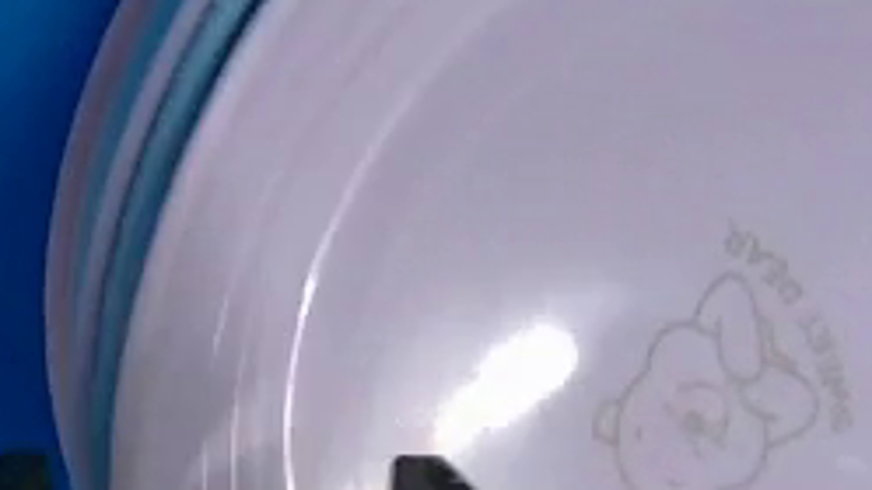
> What depth would a depth sensor at the camera report for the top lilac plate, in mm? A rough figure will do.
around 196 millimeters
> Does the small grey cartoon bear have a width larger than 15 millimeters?
yes
> Please give distance of the small grey cartoon bear located at (702, 414) from the top lilac plate located at (810, 1). Use mm. A rough figure will do.
around 63 millimeters
> How far away from the viewer does the small grey cartoon bear sit, in mm? A rough figure will do.
around 212 millimeters
